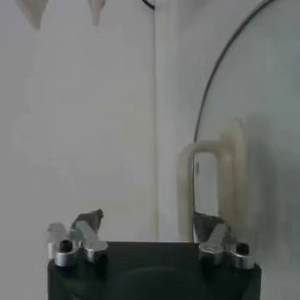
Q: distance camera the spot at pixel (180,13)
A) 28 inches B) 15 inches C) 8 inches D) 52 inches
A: B)
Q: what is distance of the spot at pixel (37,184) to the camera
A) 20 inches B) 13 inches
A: A)
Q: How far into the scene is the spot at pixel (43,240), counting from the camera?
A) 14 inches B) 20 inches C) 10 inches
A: B)
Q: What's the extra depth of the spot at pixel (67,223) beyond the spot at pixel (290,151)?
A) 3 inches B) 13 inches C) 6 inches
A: B)
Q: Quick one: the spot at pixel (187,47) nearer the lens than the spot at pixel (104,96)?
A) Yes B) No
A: A)
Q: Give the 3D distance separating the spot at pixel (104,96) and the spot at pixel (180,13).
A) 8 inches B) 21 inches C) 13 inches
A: A)
